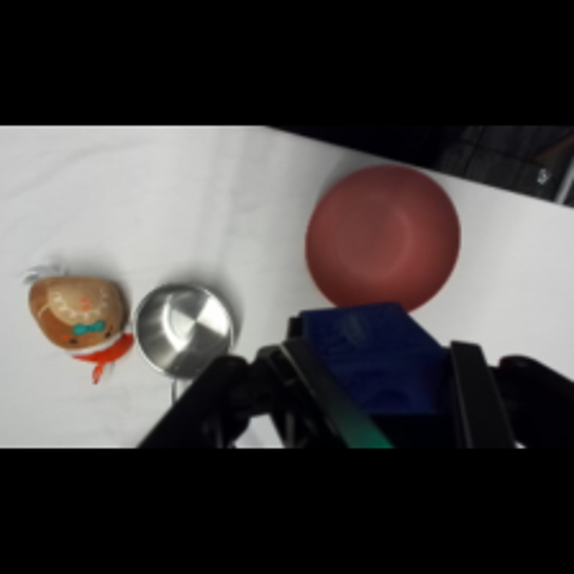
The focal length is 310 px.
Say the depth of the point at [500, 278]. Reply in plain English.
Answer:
Around 16.4 inches.
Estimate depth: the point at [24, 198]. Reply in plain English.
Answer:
That's 16.6 inches.
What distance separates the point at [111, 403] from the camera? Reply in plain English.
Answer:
Approximately 19.0 inches.
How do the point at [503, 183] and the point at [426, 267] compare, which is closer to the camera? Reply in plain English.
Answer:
The point at [426, 267] sits closer.
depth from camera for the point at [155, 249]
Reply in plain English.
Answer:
Roughly 16.9 inches from the viewpoint.
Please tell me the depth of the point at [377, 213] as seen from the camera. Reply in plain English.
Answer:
It's 15.8 inches away.
